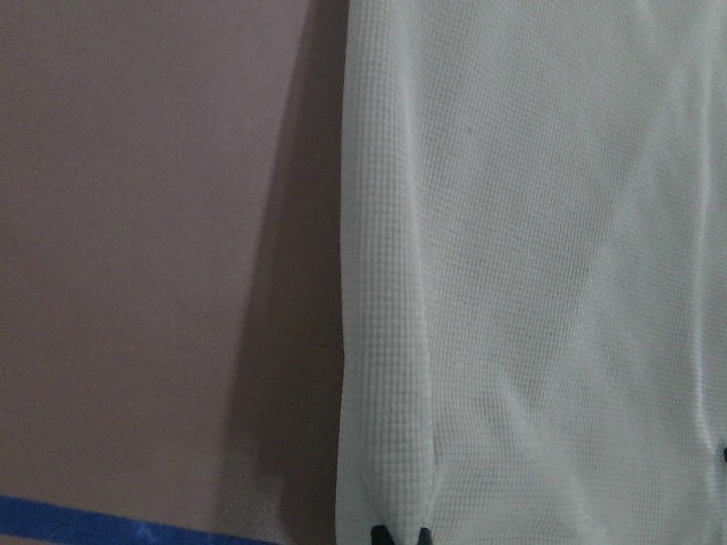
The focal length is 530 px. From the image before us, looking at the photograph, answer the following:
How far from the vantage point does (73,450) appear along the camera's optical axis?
14.6 cm

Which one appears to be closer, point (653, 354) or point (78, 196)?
point (78, 196)

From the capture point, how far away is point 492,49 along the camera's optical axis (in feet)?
0.683

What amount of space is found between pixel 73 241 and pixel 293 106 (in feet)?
0.261

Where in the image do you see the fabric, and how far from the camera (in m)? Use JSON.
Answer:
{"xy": [545, 284], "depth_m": 0.218}

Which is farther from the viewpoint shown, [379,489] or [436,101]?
[436,101]

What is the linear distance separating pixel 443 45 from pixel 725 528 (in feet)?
0.890

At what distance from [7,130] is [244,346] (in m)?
0.088

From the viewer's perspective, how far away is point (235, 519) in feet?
0.540

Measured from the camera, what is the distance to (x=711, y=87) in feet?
0.893

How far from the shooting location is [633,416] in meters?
0.241

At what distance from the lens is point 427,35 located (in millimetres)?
196

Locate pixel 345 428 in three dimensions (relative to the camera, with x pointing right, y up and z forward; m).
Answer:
(-0.005, -0.044, 0.154)

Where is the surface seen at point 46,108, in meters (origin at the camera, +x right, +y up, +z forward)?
(-0.087, 0.046, 0.144)

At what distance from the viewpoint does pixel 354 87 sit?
173 mm

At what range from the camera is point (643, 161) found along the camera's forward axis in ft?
0.813

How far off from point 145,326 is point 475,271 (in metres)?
0.118

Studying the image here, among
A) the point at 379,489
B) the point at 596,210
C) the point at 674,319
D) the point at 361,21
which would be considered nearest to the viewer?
the point at 379,489
